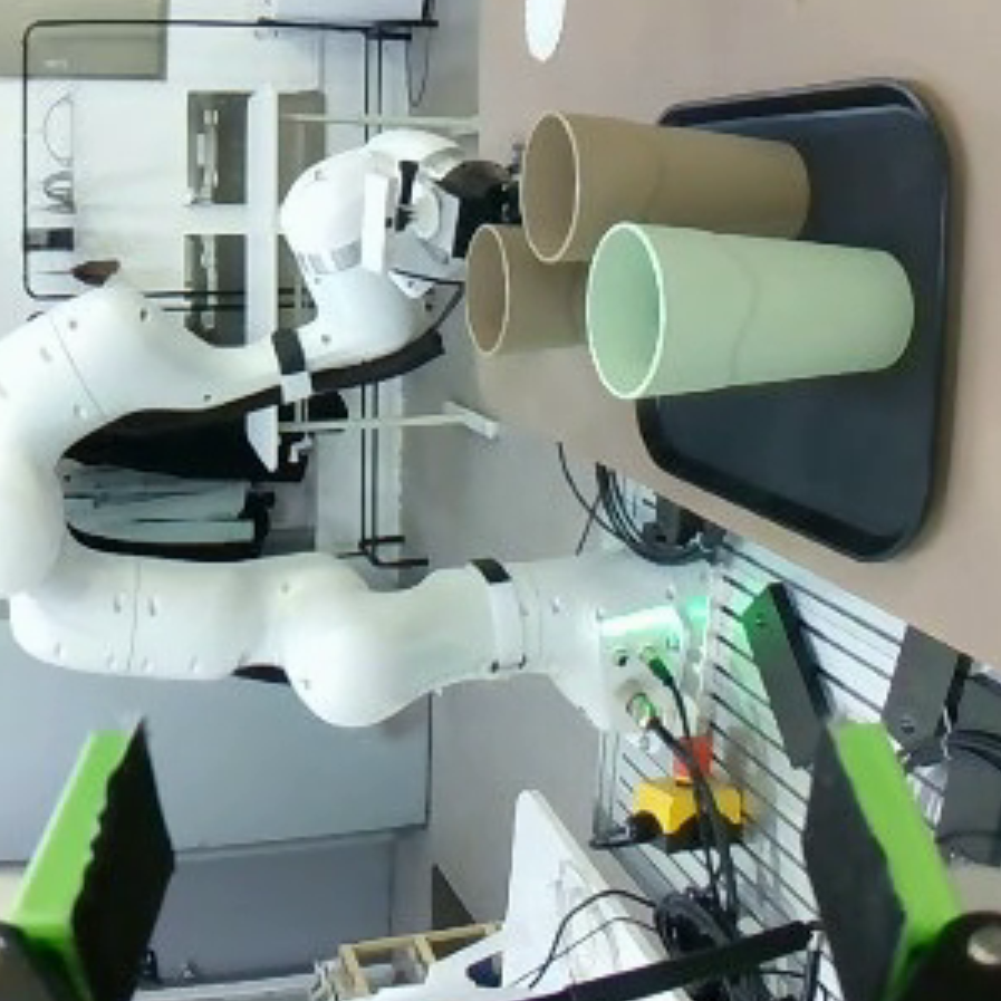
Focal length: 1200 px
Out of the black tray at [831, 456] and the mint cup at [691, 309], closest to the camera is the mint cup.
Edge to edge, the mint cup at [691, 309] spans 0.07 metres.
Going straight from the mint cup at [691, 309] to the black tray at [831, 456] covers 0.19 metres.
